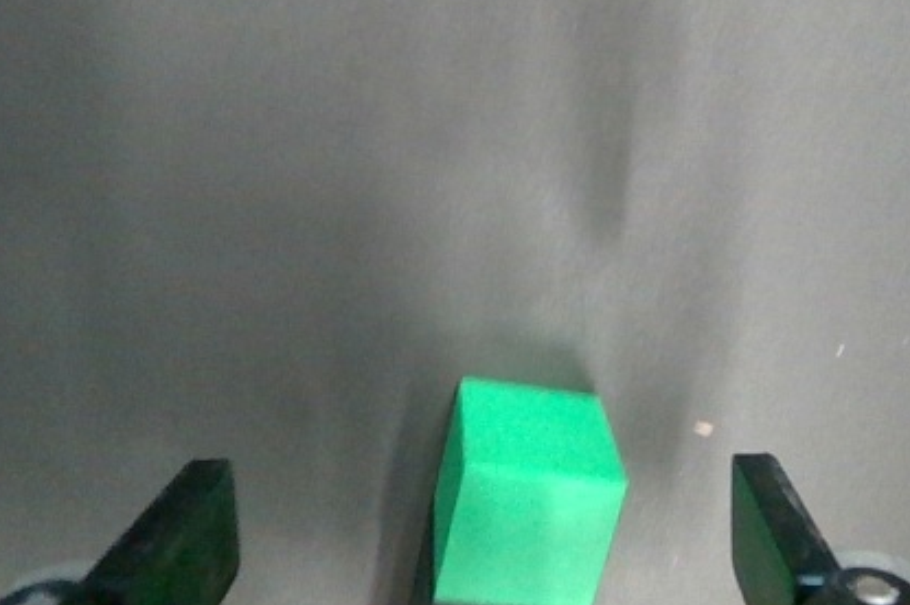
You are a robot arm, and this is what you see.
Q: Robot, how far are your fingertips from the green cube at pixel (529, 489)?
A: 1.0 cm
